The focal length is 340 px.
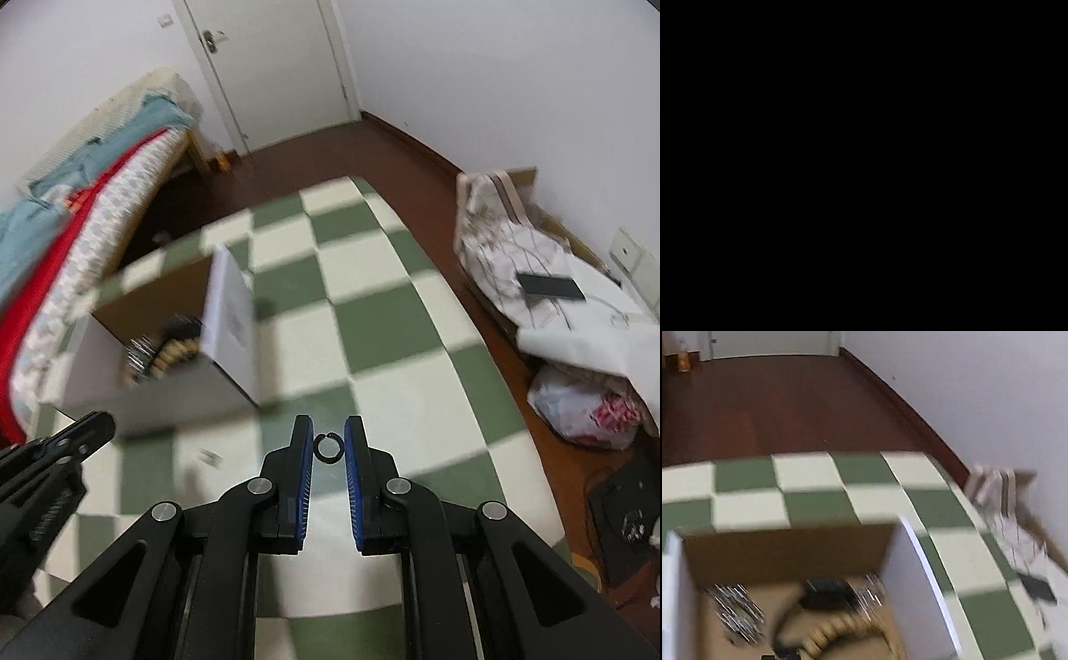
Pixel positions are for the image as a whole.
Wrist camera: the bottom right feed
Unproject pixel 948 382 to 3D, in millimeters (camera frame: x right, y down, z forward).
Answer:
(358, -472, 1306)

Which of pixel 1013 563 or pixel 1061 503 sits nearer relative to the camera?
pixel 1013 563

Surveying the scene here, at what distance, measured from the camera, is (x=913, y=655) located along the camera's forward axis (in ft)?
0.790

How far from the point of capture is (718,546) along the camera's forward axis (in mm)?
227

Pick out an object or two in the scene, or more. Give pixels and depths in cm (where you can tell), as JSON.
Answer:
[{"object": "wooden bead bracelet", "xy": [829, 637]}, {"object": "black band", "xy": [823, 588]}, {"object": "open white cardboard box", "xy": [922, 588], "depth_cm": 23.7}]

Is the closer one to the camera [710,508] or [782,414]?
[710,508]

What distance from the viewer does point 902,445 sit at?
144.8cm

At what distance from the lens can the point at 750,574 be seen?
0.257 metres

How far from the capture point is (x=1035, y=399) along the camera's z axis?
2.992 feet

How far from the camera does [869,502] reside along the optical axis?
0.390m

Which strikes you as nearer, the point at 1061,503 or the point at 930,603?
the point at 930,603

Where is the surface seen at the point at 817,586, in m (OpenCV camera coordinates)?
(-0.036, 0.069, 0.248)

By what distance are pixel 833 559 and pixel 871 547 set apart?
0.109 feet

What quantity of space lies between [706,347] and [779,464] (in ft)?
6.427

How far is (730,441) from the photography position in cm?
121.5

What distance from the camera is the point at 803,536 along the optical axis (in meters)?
0.249

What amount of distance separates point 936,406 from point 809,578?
1.272 metres

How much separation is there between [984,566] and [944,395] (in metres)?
1.127
